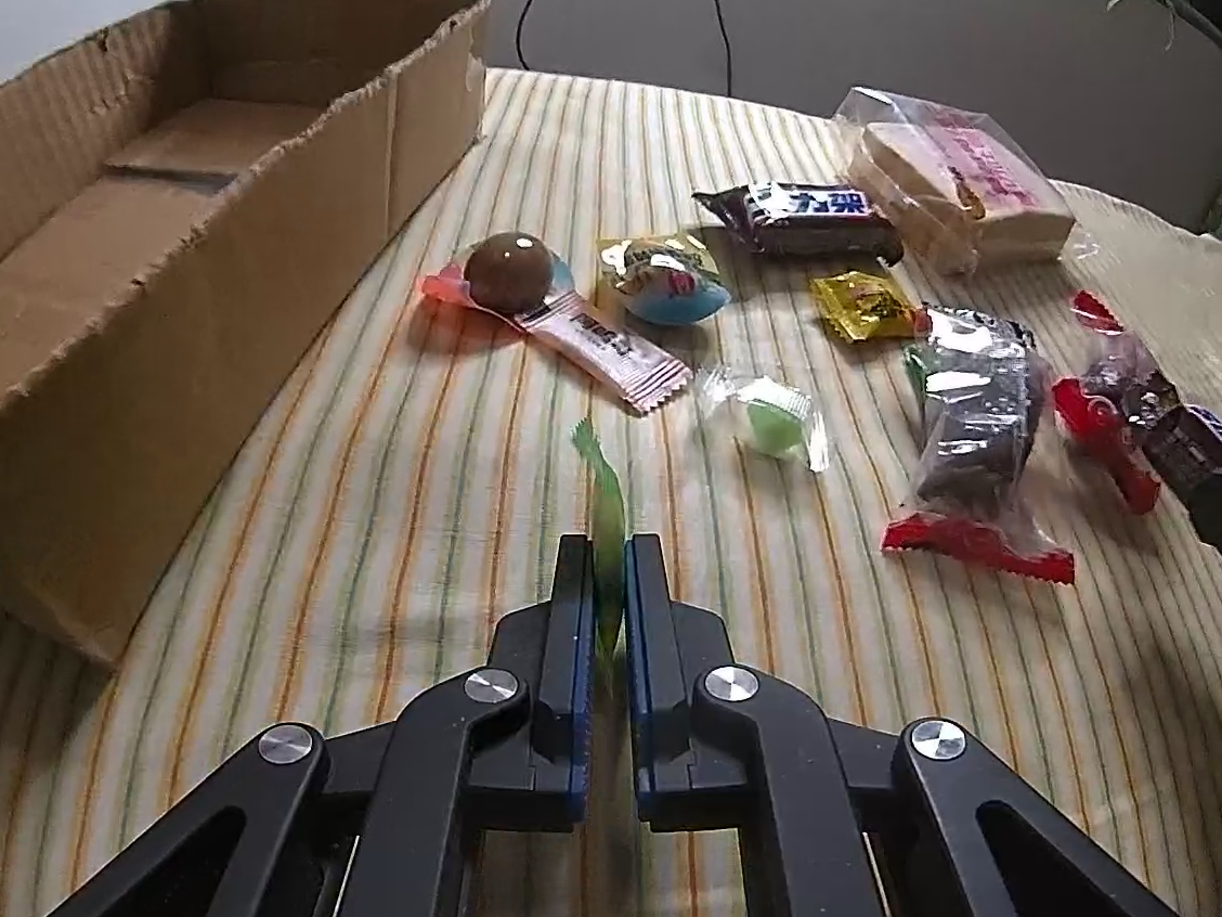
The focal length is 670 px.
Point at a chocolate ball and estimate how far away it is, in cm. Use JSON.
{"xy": [512, 274], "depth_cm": 18.8}
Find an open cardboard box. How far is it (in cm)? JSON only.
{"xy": [79, 270], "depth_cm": 17.2}
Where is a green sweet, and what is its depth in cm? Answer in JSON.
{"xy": [766, 422], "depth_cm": 16.2}
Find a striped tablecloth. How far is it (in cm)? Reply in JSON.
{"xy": [361, 508], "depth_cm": 13.6}
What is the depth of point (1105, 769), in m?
0.105
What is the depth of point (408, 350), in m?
0.174
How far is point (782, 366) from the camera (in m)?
0.191
